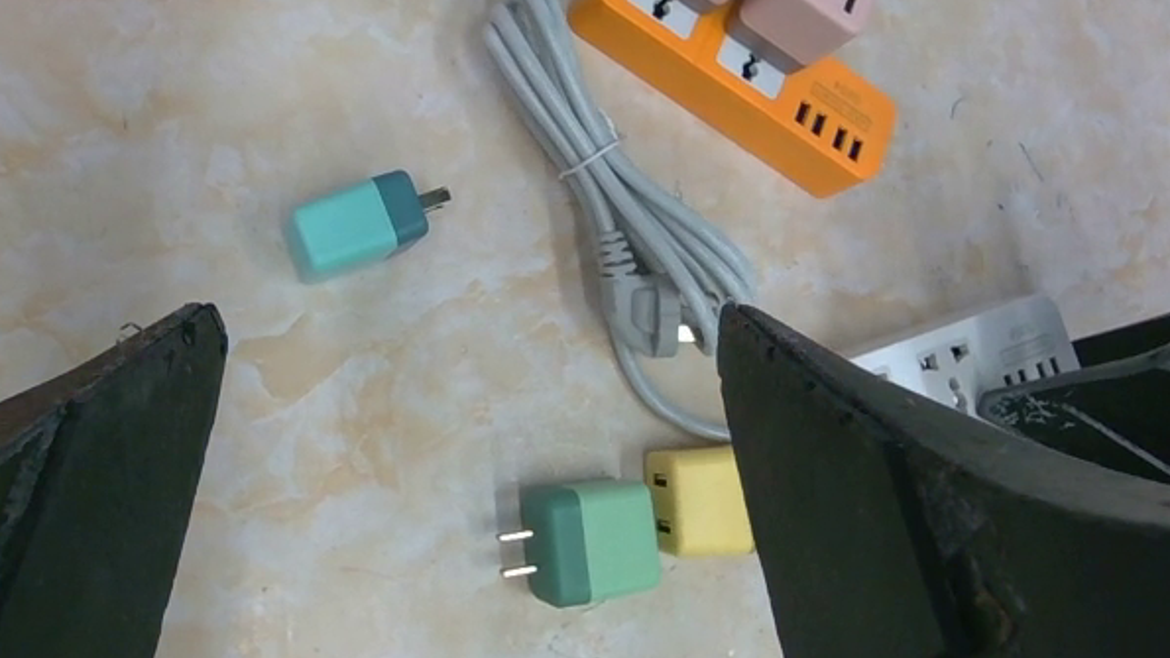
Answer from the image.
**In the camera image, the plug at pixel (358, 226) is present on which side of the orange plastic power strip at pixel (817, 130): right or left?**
left

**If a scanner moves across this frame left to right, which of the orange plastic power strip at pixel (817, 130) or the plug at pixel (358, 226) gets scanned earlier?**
the plug

